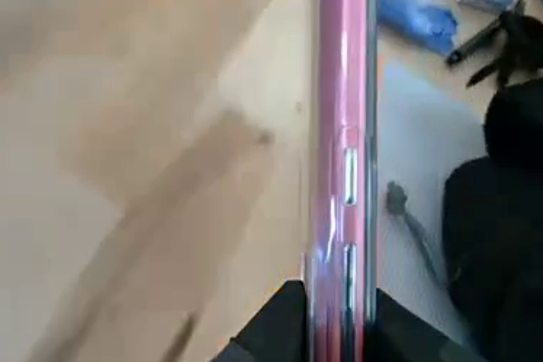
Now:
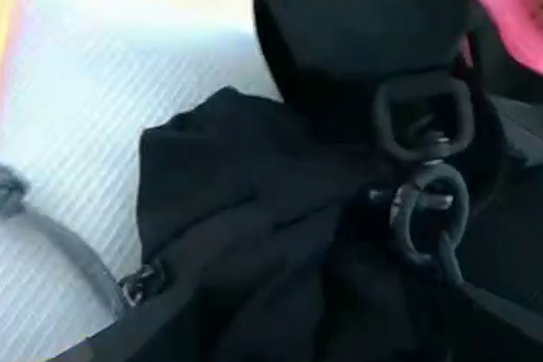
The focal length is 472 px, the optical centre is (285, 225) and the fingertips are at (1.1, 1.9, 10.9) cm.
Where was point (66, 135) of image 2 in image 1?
[406, 173]
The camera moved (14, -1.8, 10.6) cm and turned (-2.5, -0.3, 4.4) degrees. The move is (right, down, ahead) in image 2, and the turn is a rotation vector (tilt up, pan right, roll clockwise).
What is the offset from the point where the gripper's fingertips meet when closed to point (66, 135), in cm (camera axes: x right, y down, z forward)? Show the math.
In image 1: (406, 173)
Lens distortion: small
Corrected for the turn = (406, 173) rotated by (2.5, 0.3, -4.4) degrees = (404, 143)
Shift in x = 404 − 66 = 338 px
Pixels from centre = 404 − 285 = 119 px
Depth = (focal length × move right − pixels from centre × move ahead) / shift = (472 × 14 − 119 × 10.6) / 338 = (6608 − 1261.4) / 338 = 5346.6 / 338 = 15.8 cm
Right of the camera = (x − centre x) × depth / focal length = (66 − 285) × 15.8 / 472 = -7.3 cm
Down from the camera = (y − centre y) × depth / focal length = (135 − 225) × 15.8 / 472 = -3.0 cm
From the fingertips = (right, down, depth) − fingertips = (-7.3, -3.0, 15.8) − (1.1, 1.9, 10.9) = (-8.4, -4.9, 4.9) cm
If I closed now, would that point be between the fingertips? no
